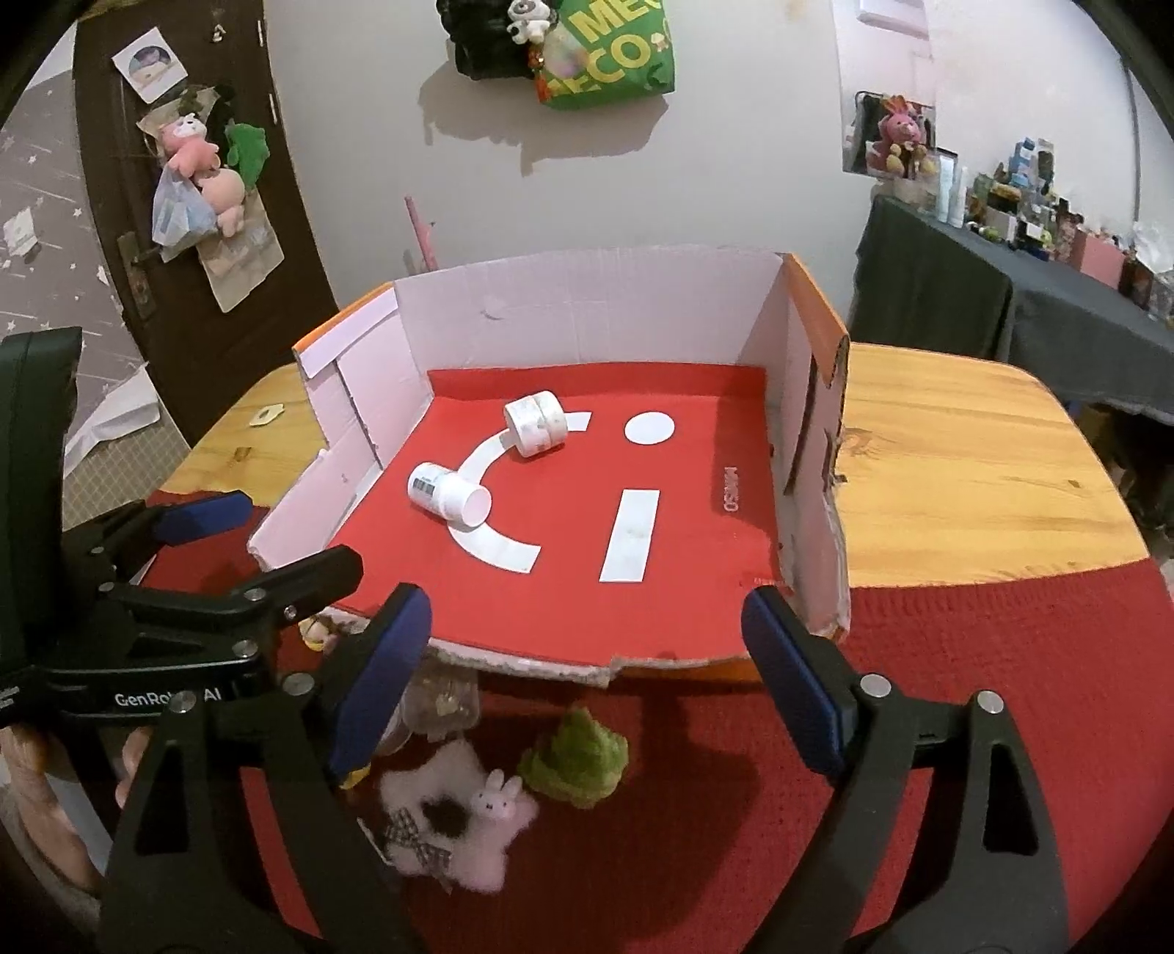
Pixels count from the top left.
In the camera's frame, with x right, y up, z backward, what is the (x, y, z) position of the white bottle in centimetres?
(-7.3, -1.5, -23.7)
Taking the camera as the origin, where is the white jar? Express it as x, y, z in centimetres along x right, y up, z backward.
(-2.8, 2.6, -26.9)
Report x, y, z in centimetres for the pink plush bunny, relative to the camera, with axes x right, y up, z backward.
(-4.2, -12.8, -12.7)
